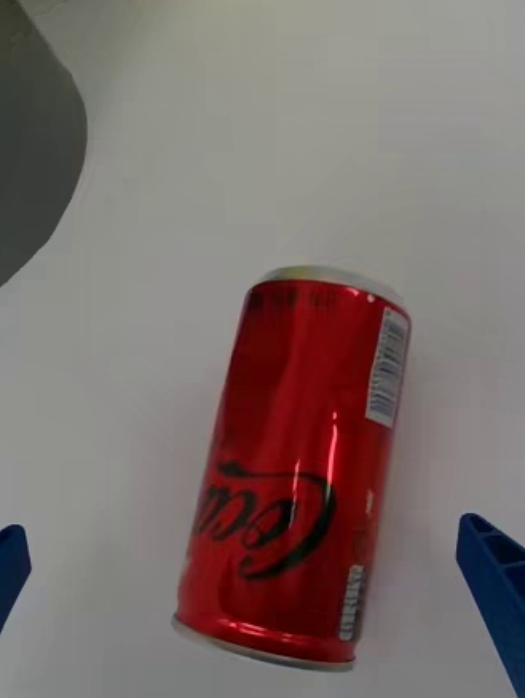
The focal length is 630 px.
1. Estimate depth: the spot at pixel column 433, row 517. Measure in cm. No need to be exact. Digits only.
19
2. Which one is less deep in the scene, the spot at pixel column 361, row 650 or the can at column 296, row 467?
can at column 296, row 467
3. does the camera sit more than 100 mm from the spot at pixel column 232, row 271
yes
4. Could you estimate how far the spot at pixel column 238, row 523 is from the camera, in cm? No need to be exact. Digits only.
16
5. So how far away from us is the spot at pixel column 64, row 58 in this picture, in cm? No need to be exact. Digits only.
32
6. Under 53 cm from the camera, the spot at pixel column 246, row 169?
yes
